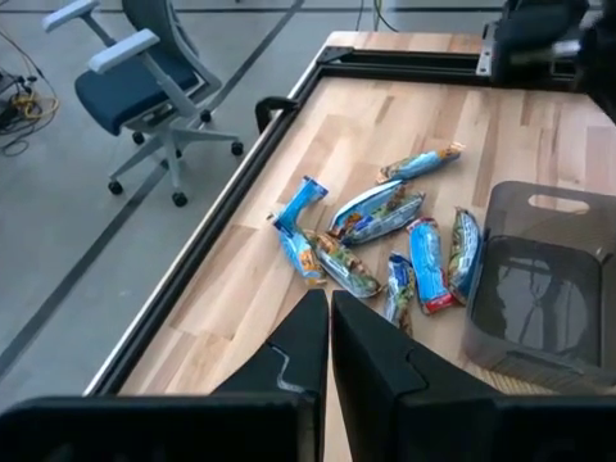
> Ranking pixel (315, 261) and pixel (457, 182) by distance from the camera, which comes out farther?
Pixel (457, 182)
> So is pixel (571, 263) further from the camera than 800 millimetres, would you say?
No
> Range to pixel (567, 214)? Measure in mm. Don't use digits.
Four hundred sixty-two millimetres
> Q: distance between pixel (315, 261) and pixel (463, 229)? Measure in mm. Don't use digits.
One hundred eighty-two millimetres
> Compute the depth of pixel (463, 229) in camera coordinates. Measure in mm. Don't use digits.
Five hundred four millimetres
> Work out how far pixel (425, 127) is from the camera's viewpoint. Measure in mm. Don't use digits.
Six hundred seventy-five millimetres
> Tell me how far into the scene pixel (517, 94) sits, measured from the camera. Measure in mm. Don't use digits.
Six hundred ninety-two millimetres
> Distance between pixel (457, 182) and pixel (567, 214) please
Measure in mm. Don't use digits.
One hundred fifty-six millimetres
